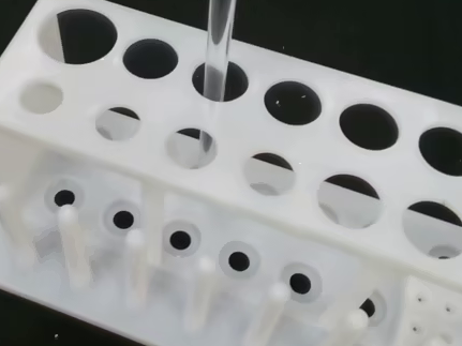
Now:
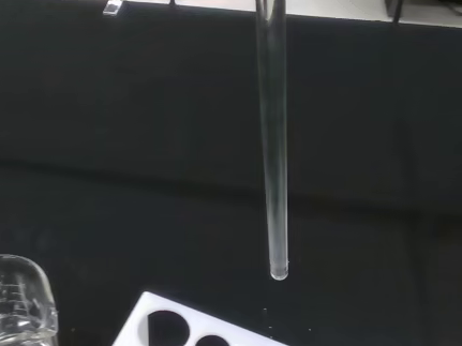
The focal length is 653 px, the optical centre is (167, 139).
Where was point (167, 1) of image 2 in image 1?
out of view
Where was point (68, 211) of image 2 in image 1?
out of view
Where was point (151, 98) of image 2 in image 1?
out of view
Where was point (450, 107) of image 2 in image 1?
out of view
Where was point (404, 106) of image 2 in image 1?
out of view
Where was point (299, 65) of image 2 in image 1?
out of view
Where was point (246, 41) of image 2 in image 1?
out of view
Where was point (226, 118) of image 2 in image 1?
out of view
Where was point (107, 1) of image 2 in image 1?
out of view
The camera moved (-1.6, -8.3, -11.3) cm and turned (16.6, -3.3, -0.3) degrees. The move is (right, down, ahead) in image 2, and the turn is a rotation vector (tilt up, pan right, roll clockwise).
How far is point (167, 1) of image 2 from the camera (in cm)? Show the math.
In image 1: out of view, so can't triangulate
Depth ≈ 239.0 cm
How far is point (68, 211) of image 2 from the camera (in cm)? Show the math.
In image 1: out of view, so can't triangulate
Depth ≈ 57.3 cm
